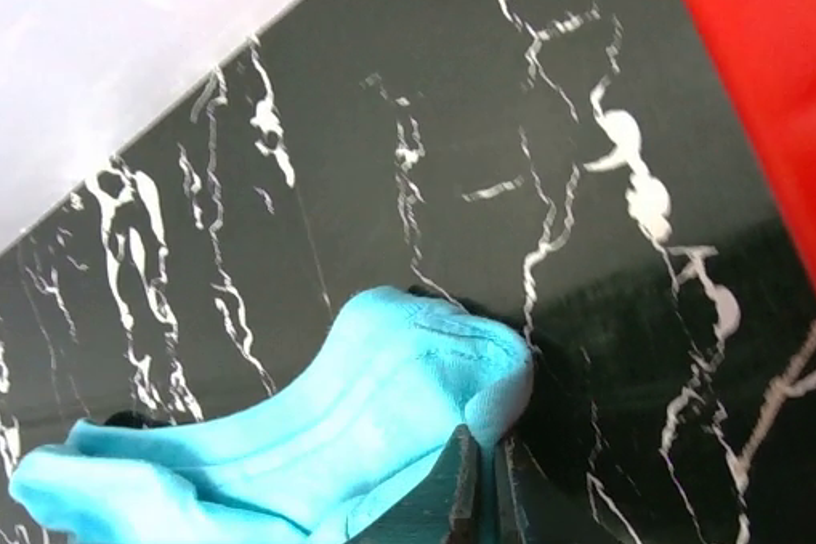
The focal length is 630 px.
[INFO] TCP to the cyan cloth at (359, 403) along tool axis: 0.018m.
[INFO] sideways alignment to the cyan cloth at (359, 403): 0.034m to the left.
